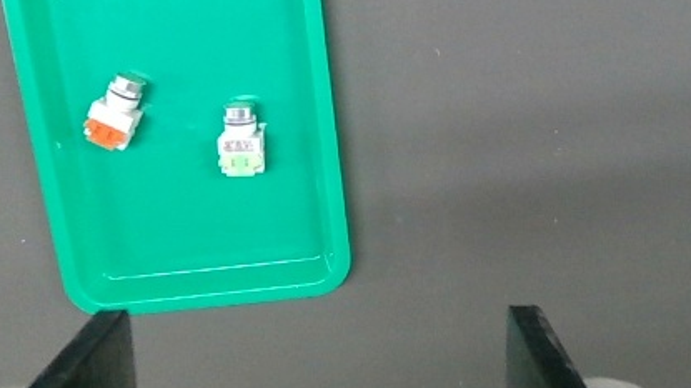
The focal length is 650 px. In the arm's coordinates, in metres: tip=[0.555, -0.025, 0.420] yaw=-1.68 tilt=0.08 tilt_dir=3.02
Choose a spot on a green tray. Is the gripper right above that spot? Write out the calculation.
Green tray: at (212, 15)
Where the gripper would land: (352, 98)
Gap right in the image: about -0.121 m
Gap up in the image: about 0.077 m
Image right, in the arm's axes = (cos(yaw), sin(yaw)) = (cos(-1.68), sin(-1.68)) = (-0.109, -0.994)
Image up, in the arm's axes = (-sin(yaw), cos(yaw)) = (0.994, -0.109)
Move = gap right * image right + gap up * image up = -0.121 * (-0.109, -0.994) + 0.077 * (0.994, -0.109) = (0.090, 0.112) m
New position = tip + move = (0.555, -0.025) + (0.090, 0.112) = (0.645, 0.087) m
Distance to move = sqrt(0.090^2 + 0.112^2) = 0.144 m
Lined up (within 0.02 m)? 0.144 >= 0.02, so no
